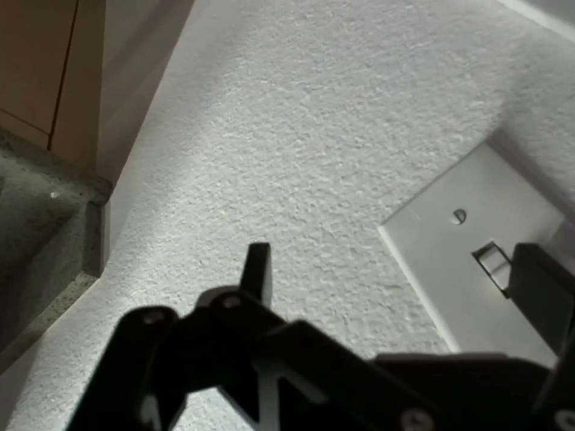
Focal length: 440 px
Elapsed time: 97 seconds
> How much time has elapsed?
97 seconds.
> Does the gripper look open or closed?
It looks open.
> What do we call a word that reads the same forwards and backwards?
A word that reads the same in both directions is called a palindrome.
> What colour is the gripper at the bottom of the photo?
Black.
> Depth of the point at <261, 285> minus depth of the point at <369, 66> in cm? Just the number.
-16.6
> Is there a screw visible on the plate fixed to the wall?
Yes, there is.
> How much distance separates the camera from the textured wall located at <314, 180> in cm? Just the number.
27.8
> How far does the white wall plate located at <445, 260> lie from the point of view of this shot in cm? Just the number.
19.0
